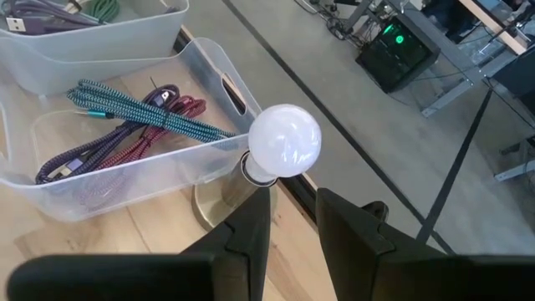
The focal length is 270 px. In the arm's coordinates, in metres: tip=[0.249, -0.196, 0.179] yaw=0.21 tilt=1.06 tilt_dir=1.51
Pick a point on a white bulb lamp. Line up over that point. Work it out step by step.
White bulb lamp: at (285, 132)
Spot straight below the gripper: (189, 284)
Offset right in the image ≈ 0.026 m
Offset up in the image ≈ 0.082 m
Image right, in the arm's axes = (cos(yaw), sin(yaw)) = (cos(0.21), sin(0.21)) = (0.978, 0.208)
Image up, in the arm's axes = (-sin(yaw), cos(yaw)) = (-0.208, 0.978)
Move = offset right × image right + offset up × image up = 0.026 × (0.978, 0.208) + 0.082 × (-0.208, 0.978) = (0.008, 0.086) m
New position = tip + move = (0.249, -0.196) + (0.008, 0.086) = (0.257, -0.110) m
Length of the move = √(0.008² + 0.086²) = 0.086 m
Lined up before moving (within 0.02 m)? 0.086 ≥ 0.02, so no
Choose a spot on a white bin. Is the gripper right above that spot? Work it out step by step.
White bin: at (45, 129)
Spot straight below the gripper: (189, 284)
Offset right in the image ≈ -0.162 m
Offset up in the image ≈ 0.122 m
Image right, in the arm's axes = (cos(yaw), sin(yaw)) = (cos(0.21), sin(0.21)) = (0.978, 0.208)
Image up, in the arm's axes = (-sin(yaw), cos(yaw)) = (-0.208, 0.978)
Move = offset right × image right + offset up × image up = -0.162 × (0.978, 0.208) + 0.122 × (-0.208, 0.978) = (-0.184, 0.086) m
New position = tip + move = (0.249, -0.196) + (-0.184, 0.086) = (0.065, -0.110) m
Length of the move = √((-0.184)² + 0.086²) = 0.203 m
Lined up (within 0.02 m)? 0.203 ≥ 0.02, so no
